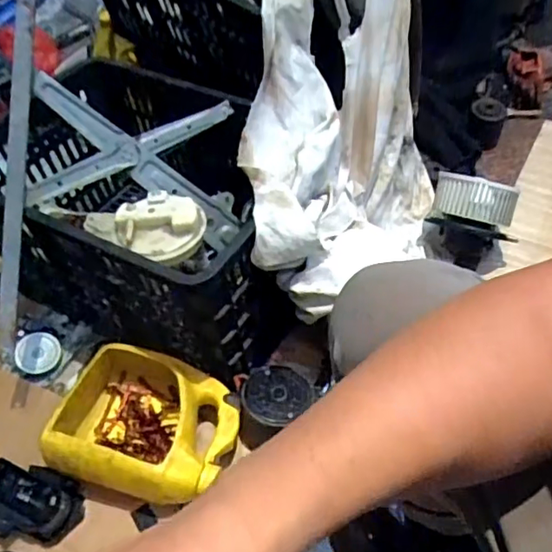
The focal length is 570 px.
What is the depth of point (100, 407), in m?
0.720
